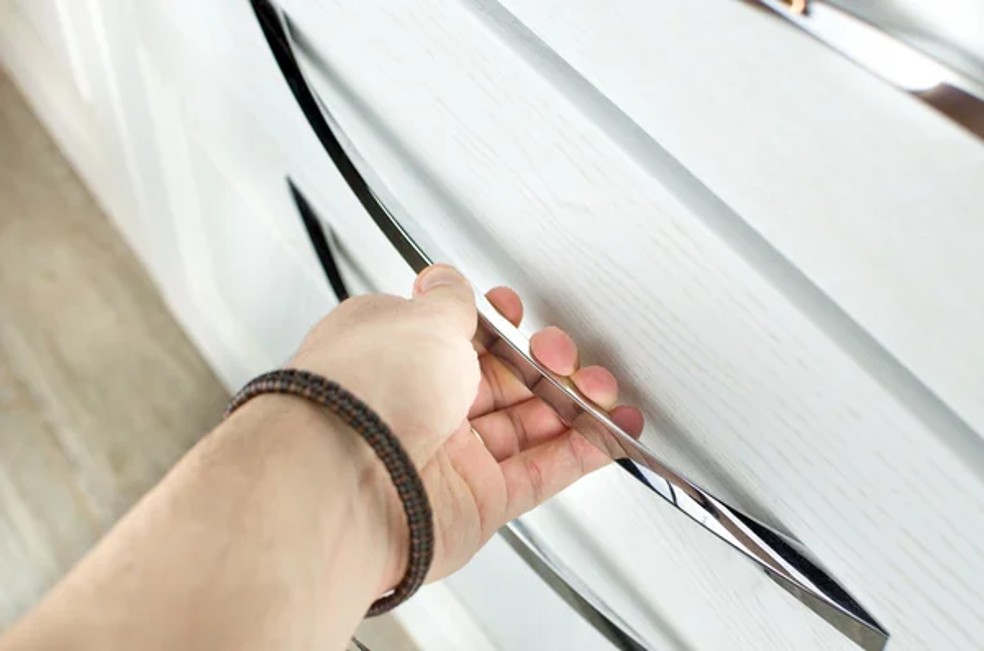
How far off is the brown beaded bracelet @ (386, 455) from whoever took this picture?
approx. 0.359m

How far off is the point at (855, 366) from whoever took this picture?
approx. 0.298m

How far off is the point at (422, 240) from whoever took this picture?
approx. 0.434m

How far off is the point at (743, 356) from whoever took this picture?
approx. 0.320m

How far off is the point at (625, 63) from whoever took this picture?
approx. 0.305m

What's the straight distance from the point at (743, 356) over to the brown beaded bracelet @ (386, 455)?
approx. 0.107m

